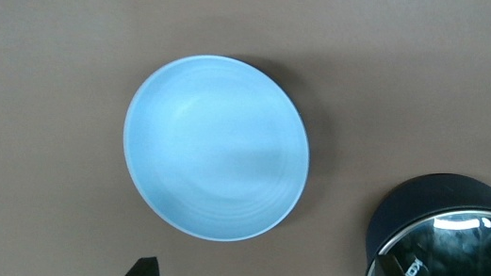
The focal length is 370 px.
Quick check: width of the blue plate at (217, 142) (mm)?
Something like 200 mm.

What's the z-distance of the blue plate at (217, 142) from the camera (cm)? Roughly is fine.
It's roughly 40 cm from the lens.

